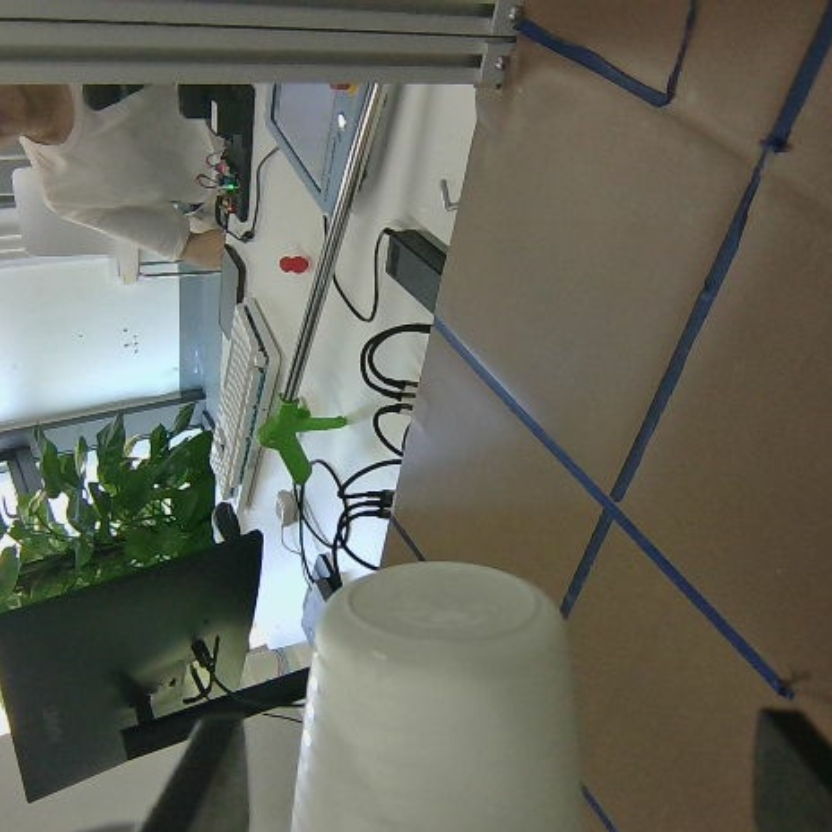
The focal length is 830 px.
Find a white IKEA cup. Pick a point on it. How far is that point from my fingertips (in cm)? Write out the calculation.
Where the fingertips would meet: at (495, 730), depth ≈ 16.0 cm
White IKEA cup: at (440, 754), depth ≈ 17.2 cm
Ahead = object depth - fingertip depth = 17.2 - 16.0 = 1.2 cm
Right of the fingertips ≈ -1.0 cm
Down from the fingertips ≈ 0.9 cm
Distance = √(ahead² + right² + down²) = √(1.2² + (-1.0)² + 0.9²) = 1.8 cm
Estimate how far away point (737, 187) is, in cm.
43.1
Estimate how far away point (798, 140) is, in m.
0.40
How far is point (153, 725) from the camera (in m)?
1.09
